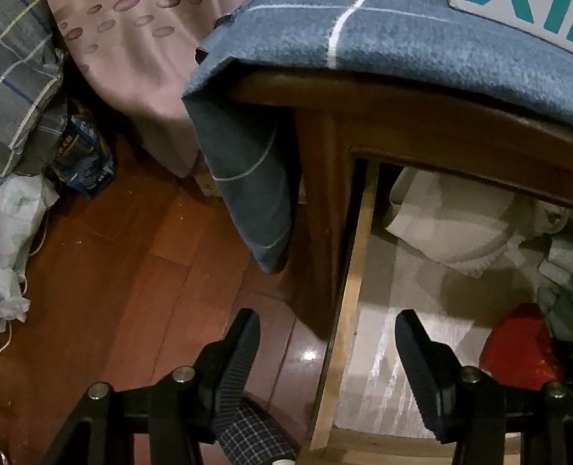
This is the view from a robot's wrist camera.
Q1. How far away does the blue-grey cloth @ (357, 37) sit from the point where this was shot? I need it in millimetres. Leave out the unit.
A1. 66

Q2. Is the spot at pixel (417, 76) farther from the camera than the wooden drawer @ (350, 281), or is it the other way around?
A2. wooden drawer @ (350, 281)

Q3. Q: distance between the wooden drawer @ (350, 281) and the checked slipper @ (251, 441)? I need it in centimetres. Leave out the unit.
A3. 33.0

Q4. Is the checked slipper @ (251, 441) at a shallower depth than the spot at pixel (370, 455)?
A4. No

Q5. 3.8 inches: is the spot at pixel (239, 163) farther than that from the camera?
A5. Yes

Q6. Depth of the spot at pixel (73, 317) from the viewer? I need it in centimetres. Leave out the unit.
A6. 57.5

